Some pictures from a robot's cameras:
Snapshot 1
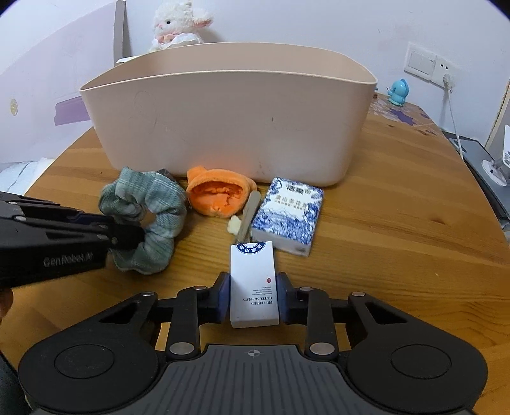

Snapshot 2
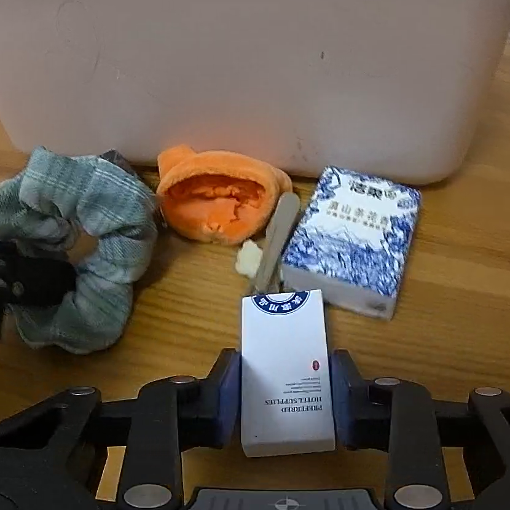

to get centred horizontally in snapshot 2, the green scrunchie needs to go right.
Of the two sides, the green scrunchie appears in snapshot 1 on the left.
